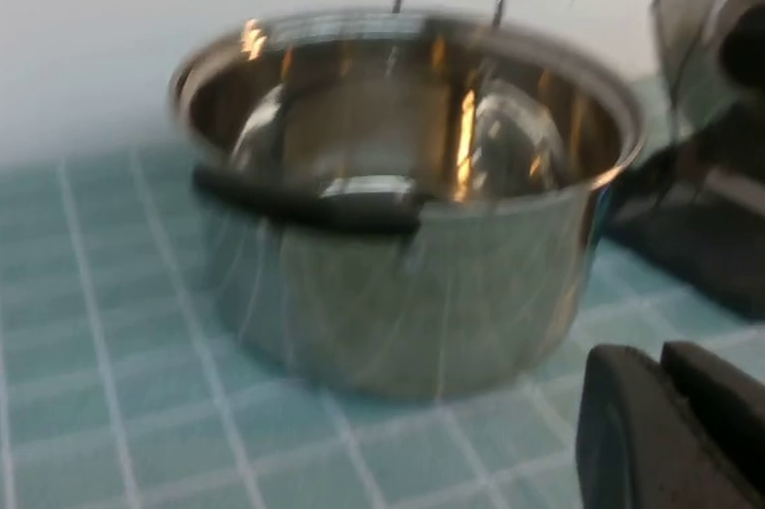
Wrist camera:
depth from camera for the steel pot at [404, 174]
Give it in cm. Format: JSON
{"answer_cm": 55.8}
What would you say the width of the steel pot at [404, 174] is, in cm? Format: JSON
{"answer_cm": 24.6}
